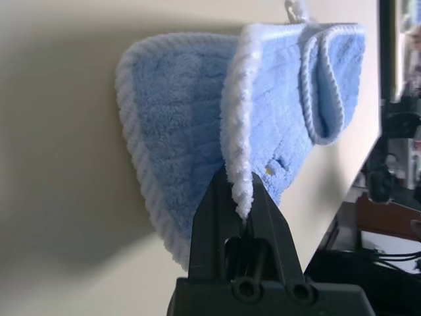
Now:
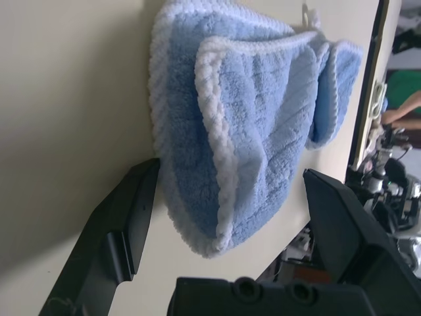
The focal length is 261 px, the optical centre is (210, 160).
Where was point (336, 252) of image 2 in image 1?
on the gripper
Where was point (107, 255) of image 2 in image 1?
on the gripper
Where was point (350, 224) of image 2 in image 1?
on the gripper
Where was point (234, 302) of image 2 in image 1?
on the gripper
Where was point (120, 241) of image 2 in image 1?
on the gripper
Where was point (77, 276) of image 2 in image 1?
on the gripper
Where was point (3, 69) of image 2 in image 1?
out of view
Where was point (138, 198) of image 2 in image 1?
on the gripper
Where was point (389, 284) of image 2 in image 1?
on the gripper
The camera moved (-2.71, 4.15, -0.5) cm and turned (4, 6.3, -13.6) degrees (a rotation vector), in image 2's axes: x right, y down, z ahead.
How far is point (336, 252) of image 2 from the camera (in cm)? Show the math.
Same point in image 1: it moves with the camera, so can't triangulate
Depth ≈ 9.2 cm
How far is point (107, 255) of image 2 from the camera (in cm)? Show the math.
Same point in image 1: it moves with the camera, so can't triangulate
Depth ≈ 7.4 cm
